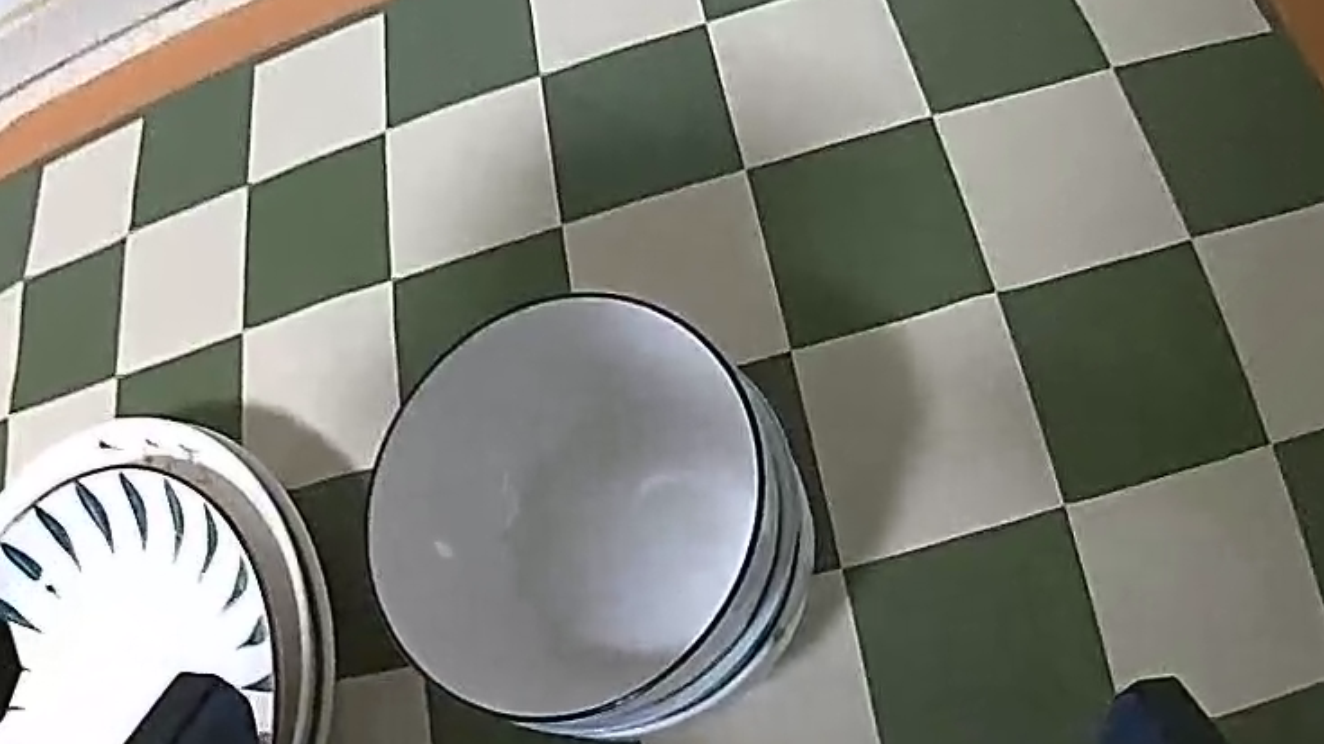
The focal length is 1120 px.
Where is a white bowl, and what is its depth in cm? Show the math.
Location: (575, 501)
Edges: (491, 321), (643, 693)
Size in pixels = √((643 - 491)² + (693 - 321)²) = 402 px
Physical size ≈ 11.6 cm
Depth = focal length × physical size / size in pixels = 1120 × 11.6 / 402 = 32.3 cm
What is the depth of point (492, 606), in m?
0.324
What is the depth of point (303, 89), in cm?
51.2
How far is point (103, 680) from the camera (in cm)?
39.6
